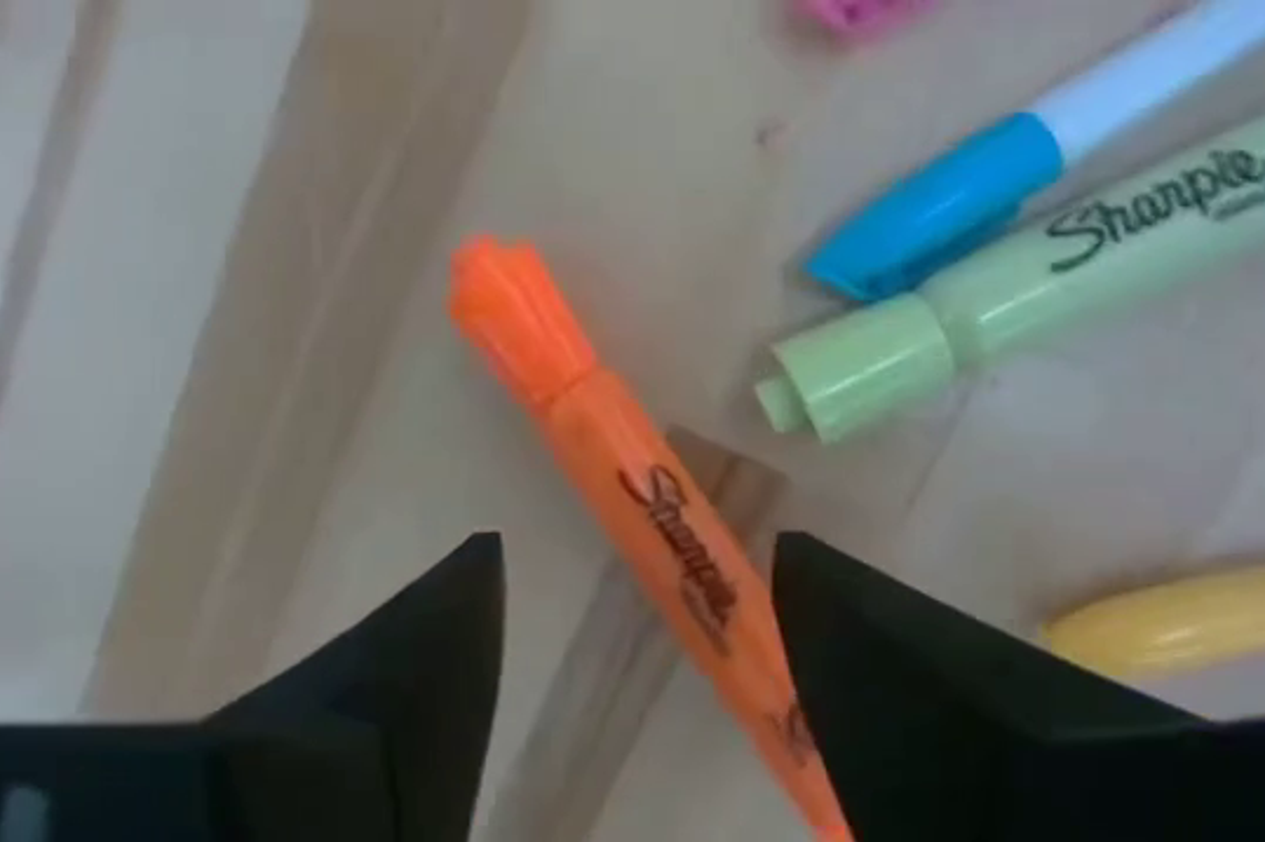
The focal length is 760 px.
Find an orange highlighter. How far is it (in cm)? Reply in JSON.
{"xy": [653, 512], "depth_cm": 10.9}
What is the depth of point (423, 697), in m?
0.066
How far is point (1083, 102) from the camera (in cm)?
11.0
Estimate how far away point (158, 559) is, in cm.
14.9
